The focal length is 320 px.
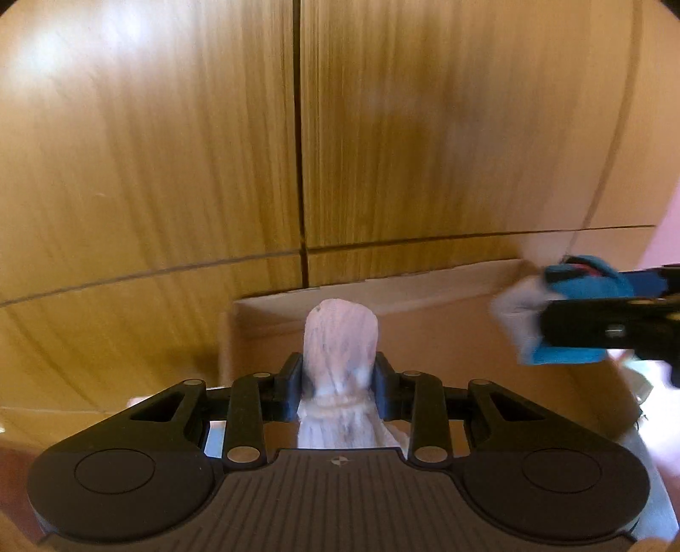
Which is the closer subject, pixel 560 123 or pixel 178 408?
pixel 178 408

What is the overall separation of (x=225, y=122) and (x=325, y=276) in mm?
156

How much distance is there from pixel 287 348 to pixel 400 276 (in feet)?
0.391

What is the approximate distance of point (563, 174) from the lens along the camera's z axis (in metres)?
0.237

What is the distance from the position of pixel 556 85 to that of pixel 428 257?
20.9cm

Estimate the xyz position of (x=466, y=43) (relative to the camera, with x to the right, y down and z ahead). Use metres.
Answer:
(0.098, -0.185, 0.168)

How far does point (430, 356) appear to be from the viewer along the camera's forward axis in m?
0.267

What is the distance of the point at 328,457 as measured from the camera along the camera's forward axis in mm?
60

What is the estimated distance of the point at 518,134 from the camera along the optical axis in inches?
8.53

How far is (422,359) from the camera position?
0.265 meters

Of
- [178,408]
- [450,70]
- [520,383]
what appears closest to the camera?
[178,408]

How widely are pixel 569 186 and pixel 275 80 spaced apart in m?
0.289

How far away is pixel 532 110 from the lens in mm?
199

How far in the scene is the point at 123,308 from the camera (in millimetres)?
263

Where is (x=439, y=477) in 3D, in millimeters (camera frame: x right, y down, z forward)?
(21, 37, 52)

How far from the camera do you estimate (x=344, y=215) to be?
0.248m

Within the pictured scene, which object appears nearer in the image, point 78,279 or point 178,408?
point 178,408

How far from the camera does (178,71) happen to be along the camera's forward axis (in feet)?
0.493

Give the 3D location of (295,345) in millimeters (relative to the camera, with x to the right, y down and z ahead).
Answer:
(-35, 48, 276)

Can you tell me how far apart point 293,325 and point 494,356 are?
0.190 meters

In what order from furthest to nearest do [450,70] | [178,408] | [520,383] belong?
[520,383]
[450,70]
[178,408]

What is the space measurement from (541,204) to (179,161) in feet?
1.077

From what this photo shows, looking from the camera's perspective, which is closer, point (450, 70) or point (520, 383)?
point (450, 70)
